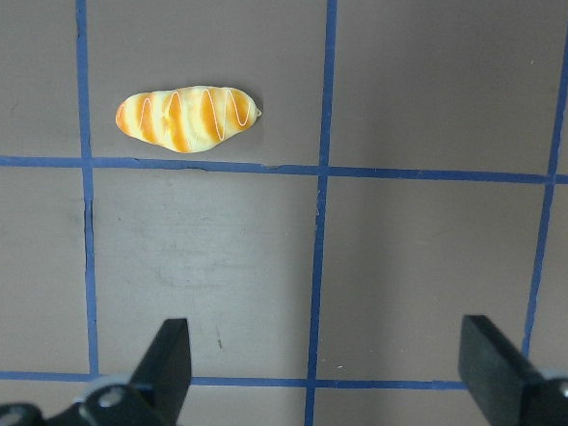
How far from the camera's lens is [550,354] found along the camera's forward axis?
1.658 feet

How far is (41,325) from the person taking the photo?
19.44 inches

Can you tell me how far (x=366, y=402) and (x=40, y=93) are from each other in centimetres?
48.0

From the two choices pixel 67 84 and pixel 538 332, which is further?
pixel 538 332

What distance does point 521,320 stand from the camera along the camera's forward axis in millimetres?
498

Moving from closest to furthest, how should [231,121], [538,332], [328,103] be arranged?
[231,121], [328,103], [538,332]

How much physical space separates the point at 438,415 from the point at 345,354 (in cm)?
13.6

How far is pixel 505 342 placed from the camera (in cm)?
12.1

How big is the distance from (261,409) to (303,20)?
421 millimetres

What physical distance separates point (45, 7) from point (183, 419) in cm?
45.5

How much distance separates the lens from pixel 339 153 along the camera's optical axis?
46.4 centimetres

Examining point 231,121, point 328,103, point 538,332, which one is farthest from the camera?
point 538,332

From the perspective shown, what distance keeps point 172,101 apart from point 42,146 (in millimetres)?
149

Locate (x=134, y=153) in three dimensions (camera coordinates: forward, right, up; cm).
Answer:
(46.2, -15.2, 6.0)

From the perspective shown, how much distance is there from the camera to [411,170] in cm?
46.7

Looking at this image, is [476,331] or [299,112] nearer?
[476,331]

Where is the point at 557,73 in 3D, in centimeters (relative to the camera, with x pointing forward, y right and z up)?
(45.0, 27.7, 14.1)

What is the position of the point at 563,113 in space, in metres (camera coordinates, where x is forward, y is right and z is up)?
(0.457, 0.287, 0.103)

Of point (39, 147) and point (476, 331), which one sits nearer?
point (476, 331)

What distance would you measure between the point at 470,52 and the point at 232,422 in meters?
0.475

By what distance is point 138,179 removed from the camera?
467 millimetres

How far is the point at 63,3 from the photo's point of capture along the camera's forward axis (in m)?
0.436

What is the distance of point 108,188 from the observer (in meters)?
0.468
